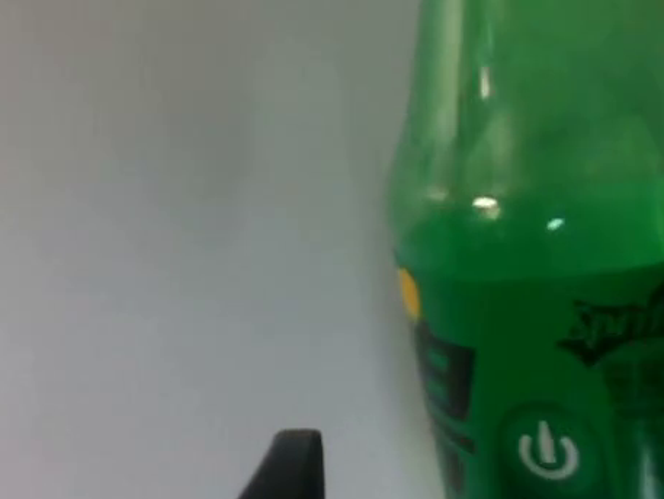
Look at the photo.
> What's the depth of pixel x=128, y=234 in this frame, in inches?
About 7 in
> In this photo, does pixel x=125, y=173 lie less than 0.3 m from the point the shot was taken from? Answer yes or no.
Yes
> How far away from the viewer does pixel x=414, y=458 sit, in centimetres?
About 18 cm
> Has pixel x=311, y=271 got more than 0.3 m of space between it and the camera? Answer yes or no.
No
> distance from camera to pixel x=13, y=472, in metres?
About 0.18 m
